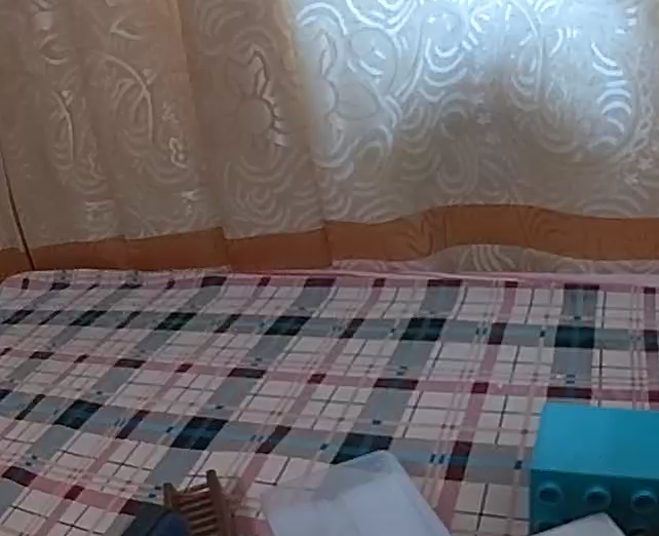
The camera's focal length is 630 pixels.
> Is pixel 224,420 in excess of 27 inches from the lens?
no
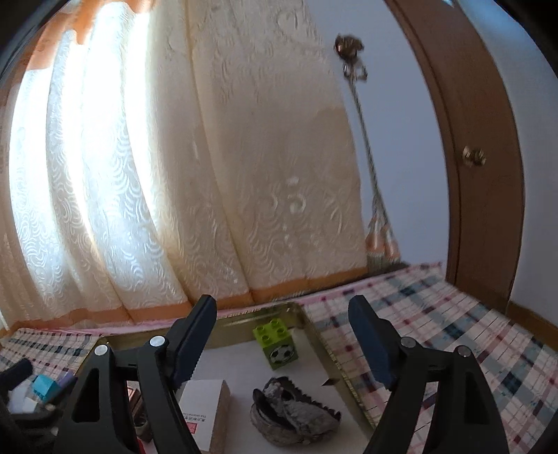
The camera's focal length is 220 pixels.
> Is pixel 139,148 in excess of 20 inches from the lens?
no
